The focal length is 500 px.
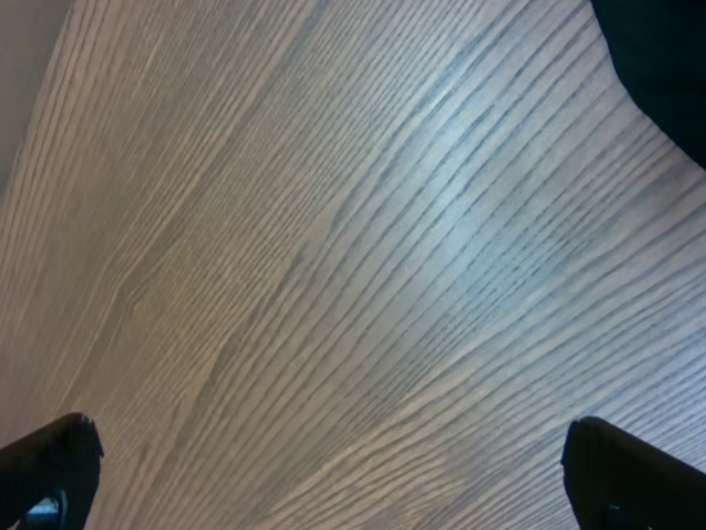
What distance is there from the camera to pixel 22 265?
45.4cm

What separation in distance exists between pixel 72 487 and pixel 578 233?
25.7 centimetres

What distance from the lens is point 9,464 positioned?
6.8 centimetres

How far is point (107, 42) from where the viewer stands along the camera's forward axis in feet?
1.151

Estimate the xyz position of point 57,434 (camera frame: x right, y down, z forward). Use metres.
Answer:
(-0.049, 0.028, 0.080)

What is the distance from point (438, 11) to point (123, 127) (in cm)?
24.4

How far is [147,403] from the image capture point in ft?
1.438

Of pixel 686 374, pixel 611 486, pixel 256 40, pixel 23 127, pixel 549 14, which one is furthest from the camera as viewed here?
pixel 23 127

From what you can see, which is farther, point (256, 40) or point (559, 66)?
point (256, 40)

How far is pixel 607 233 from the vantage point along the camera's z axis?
26.5 centimetres

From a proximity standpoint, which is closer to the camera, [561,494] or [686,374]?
[686,374]

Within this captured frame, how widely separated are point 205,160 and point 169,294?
118 mm

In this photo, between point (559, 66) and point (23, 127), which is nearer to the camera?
point (559, 66)

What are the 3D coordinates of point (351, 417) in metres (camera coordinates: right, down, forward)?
(-0.002, 0.109, 0.358)

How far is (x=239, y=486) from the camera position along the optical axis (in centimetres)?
42.1

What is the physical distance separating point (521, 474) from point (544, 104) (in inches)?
8.83

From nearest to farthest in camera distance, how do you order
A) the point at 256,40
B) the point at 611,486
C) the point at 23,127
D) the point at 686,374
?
1. the point at 611,486
2. the point at 686,374
3. the point at 256,40
4. the point at 23,127

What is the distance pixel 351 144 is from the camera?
0.995 ft

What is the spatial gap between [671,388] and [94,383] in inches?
18.04

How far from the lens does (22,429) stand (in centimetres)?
53.0

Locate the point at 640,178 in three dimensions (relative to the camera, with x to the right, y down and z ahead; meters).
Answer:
(0.143, -0.043, 0.252)

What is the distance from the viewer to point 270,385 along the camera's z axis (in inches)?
14.90

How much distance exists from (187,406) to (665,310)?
355mm
